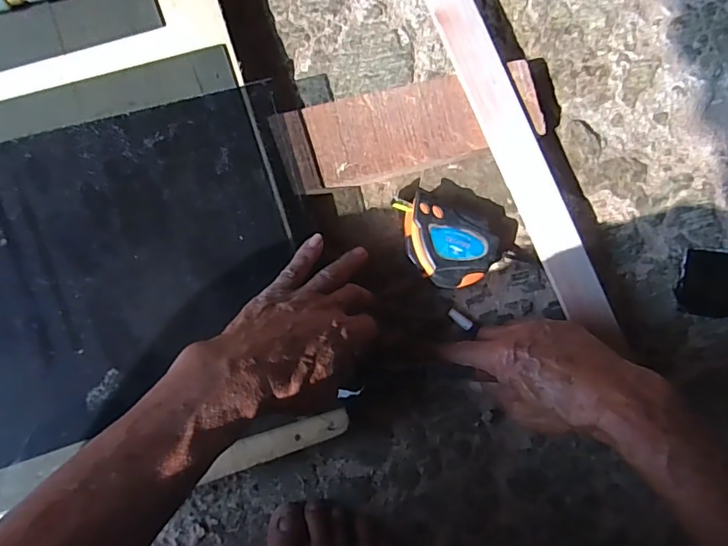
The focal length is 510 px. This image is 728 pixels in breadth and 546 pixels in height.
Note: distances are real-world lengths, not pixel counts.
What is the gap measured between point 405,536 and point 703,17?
1.936 feet

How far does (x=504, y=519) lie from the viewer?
0.476 m

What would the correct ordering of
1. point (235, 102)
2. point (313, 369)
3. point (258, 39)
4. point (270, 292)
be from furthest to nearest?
point (258, 39) → point (235, 102) → point (270, 292) → point (313, 369)

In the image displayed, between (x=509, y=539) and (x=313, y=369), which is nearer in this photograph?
(x=313, y=369)

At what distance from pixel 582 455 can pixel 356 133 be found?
14.66 inches

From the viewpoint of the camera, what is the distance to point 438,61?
49.9cm

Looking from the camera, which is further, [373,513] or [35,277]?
[373,513]

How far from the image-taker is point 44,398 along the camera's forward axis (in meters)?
0.392

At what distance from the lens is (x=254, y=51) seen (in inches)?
18.48

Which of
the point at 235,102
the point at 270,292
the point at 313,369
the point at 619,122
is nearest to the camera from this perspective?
the point at 313,369

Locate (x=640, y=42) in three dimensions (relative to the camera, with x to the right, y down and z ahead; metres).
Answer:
(0.285, -0.237, 0.521)

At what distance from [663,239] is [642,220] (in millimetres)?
27

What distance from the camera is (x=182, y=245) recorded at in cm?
41.4

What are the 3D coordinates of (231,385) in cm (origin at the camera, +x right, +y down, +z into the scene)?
(-7.7, 6.5, 29.2)

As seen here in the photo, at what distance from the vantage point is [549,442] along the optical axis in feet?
1.593

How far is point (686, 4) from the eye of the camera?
520 mm

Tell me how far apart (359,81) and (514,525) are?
44.5 centimetres

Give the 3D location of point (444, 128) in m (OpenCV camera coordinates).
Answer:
(0.073, -0.131, 0.457)

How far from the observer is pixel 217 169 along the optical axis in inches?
16.43

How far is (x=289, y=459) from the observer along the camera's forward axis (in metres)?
0.461

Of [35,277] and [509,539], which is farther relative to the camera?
[509,539]

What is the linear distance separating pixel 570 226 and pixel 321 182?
0.741ft

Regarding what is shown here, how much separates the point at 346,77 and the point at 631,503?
49.3cm
